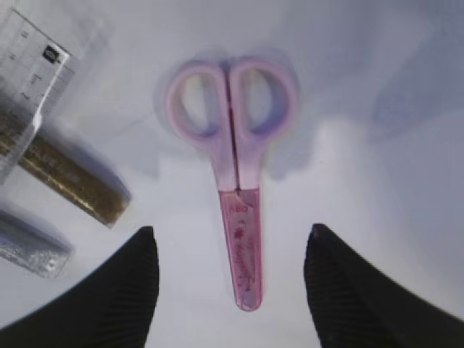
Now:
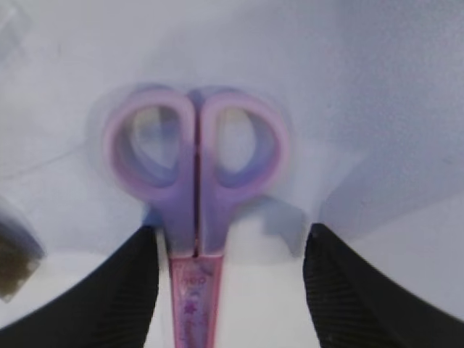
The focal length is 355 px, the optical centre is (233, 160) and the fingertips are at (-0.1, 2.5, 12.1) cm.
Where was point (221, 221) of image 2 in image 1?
[254, 159]
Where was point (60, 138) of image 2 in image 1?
[137, 105]
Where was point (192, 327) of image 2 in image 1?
[241, 250]
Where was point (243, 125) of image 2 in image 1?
[262, 85]
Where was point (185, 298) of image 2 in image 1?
[233, 225]
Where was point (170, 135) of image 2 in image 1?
[209, 98]
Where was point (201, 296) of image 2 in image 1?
[245, 224]
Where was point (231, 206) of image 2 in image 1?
[260, 147]
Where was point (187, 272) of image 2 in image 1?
[233, 202]
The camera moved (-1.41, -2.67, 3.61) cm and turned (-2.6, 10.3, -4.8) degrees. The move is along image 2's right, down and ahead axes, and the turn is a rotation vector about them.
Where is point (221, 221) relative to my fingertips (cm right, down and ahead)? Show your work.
Same point in image 1: (254, 159)
Lens distortion: small
Corrected for the turn = (254, 159) rotated by (2.6, -10.3, 4.8) degrees = (191, 142)
Disparity in y = 142 - 221 = -79 px
Pixels from centre = 142 - 160 = -18 px
Depth = (focal length * move down - pixels from centre * move ahead) / disparity = (355 * (-2.67) - (-18) * 3.61) / (-79) = (-947.85 - (-64.98)) / (-79) = -882.87 / (-79) = 11.2 cm
Right of the camera = (x - centre x) * depth / focal length = (221 - 233) * 11.2 / 355 = -0.4 cm
Down from the camera = (y - centre y) * depth / focal length = (221 - 160) * 11.2 / 355 = 1.9 cm
From the fingertips = (right, down, depth) - fingertips = (-0.4, 1.9, 11.2) - (-0.1, 2.5, 12.1) = (-0.3, -0.6, -0.9) cm
Would the fingertips close on that exact spot? yes
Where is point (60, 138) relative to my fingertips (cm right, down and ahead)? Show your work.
Same point in image 1: (137, 105)
Lens distortion: small
Corrected for the turn = (137, 105) rotated by (2.6, -10.3, 4.8) degrees = (69, 73)
Disparity in y = 73 - 138 = -65 px
Pixels from centre = 73 - 160 = -87 px
Depth = (focal length * move down - pixels from centre * move ahead) / disparity = (355 * (-2.67) - (-87) * 3.61) / (-65) = (-947.85 - (-314.07)) / (-65) = -633.78 / (-65) = 9.8 cm
Right of the camera = (x - centre x) * depth / focal length = (60 - 233) * 9.8 / 355 = -4.8 cm
Down from the camera = (y - centre y) * depth / focal length = (138 - 160) * 9.8 / 355 = -0.6 cm
From the fingertips = (right, down, depth) - fingertips = (-4.8, -0.6, 9.8) - (-0.1, 2.5, 12.1) = (-4.7, -3.1, -2.3) cm
Would the fingertips close on that exact spot? no
